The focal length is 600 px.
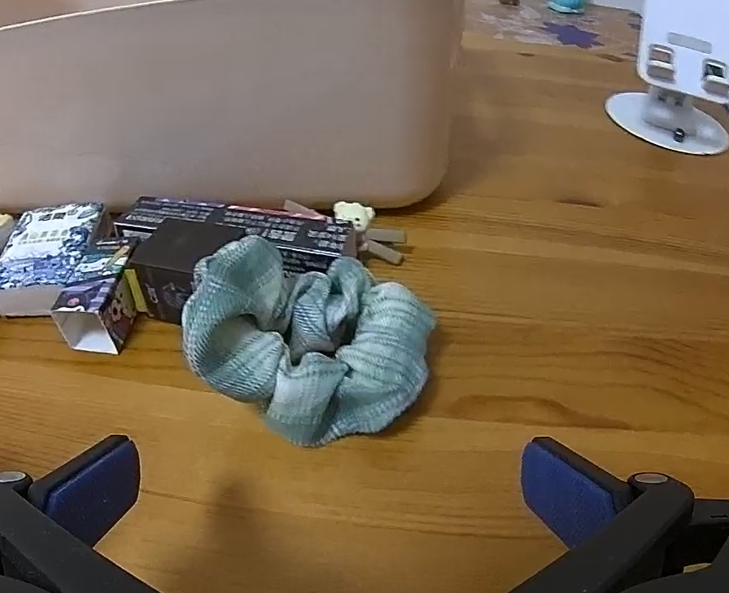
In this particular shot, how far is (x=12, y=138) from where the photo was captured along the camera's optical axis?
0.264 metres

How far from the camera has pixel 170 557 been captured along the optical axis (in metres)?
0.163

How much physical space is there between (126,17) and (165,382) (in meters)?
0.147

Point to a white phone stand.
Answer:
[681, 56]

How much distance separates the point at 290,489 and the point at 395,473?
0.110ft

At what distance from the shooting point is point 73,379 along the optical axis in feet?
0.706

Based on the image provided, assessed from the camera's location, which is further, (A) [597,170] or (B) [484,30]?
(B) [484,30]

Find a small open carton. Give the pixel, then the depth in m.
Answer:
(95, 317), 0.217 m

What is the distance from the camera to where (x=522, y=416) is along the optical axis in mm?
201

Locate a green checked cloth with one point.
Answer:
(311,341)

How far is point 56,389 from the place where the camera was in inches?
8.33

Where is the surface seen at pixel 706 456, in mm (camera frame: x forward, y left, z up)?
(183, -120, -55)

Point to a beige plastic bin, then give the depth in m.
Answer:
[197,72], 0.235 m

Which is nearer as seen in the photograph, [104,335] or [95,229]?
[104,335]

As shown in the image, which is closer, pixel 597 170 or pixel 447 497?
pixel 447 497

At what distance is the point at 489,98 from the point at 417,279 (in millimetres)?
203

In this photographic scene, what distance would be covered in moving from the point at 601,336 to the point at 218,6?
0.648 ft

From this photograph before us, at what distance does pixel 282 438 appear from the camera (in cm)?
19.6

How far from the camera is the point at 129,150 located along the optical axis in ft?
0.875

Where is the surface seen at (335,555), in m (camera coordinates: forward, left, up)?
(0.165, 0.008, -0.075)

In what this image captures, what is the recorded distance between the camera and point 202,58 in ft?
0.753

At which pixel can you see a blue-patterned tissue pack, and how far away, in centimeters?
[46, 256], 24.1 centimeters
